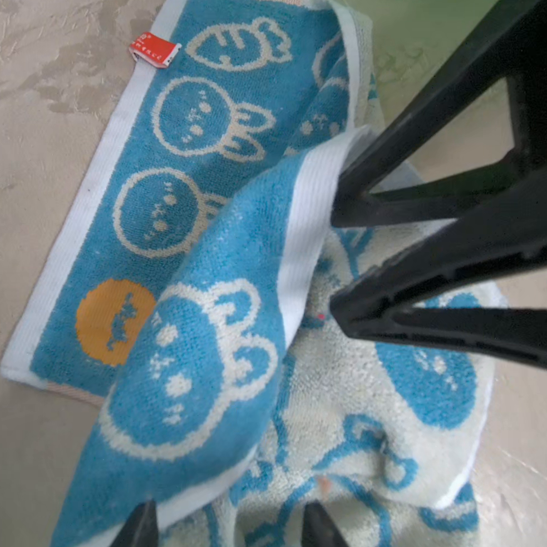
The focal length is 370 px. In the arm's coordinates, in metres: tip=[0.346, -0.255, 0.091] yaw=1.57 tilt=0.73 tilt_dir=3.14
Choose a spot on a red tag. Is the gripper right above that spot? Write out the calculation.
Red tag: pixel (153, 53)
Where the gripper would land: (227, 466)
Offset right in the picture ≈ -0.042 m
Offset up in the picture ≈ 0.199 m
Picture right, in the arm's axes = (cos(yaw), sin(yaw)) = (cos(1.57), sin(1.57)) = (0.001, 1.000)
Picture up, in the arm's axes = (-sin(yaw), cos(yaw)) = (-1.000, 0.001)
Move = offset right × picture right + offset up × picture up = -0.042 × (0.001, 1.000) + 0.199 × (-1.000, 0.001) = (-0.199, -0.042) m
Target = tip + move = (0.346, -0.255) + (-0.199, -0.042) = (0.147, -0.297) m
Length of the move = √((-0.199)² + (-0.042)²) = 0.203 m
Lined up (within 0.02 m)? 0.203 ≥ 0.02, so no
